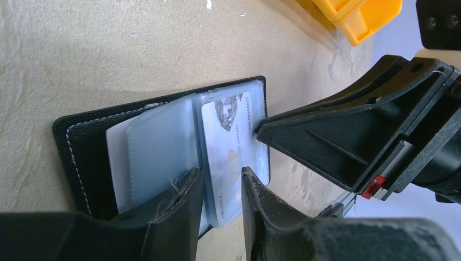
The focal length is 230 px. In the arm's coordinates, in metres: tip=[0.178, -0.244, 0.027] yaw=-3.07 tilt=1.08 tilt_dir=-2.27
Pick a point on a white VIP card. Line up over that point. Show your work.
White VIP card: pixel (228, 112)
Spot straight below the gripper: (211, 169)
Offset right in the image ≈ 0.015 m
Offset up in the image ≈ 0.037 m
Image right, in the arm's axes = (cos(yaw), sin(yaw)) = (cos(-3.07), sin(-3.07)) = (-0.997, -0.072)
Image up, in the arm's axes = (-sin(yaw), cos(yaw)) = (0.072, -0.997)
Move = offset right × image right + offset up × image up = 0.015 × (-0.997, -0.072) + 0.037 × (0.072, -0.997) = (-0.012, -0.038) m
Goal = tip + move = (0.178, -0.244) + (-0.012, -0.038) = (0.166, -0.282) m
Distance to move = √((-0.012)² + (-0.038)²) = 0.040 m
Already lined up (within 0.02 m)? 0.040 ≥ 0.02, so no
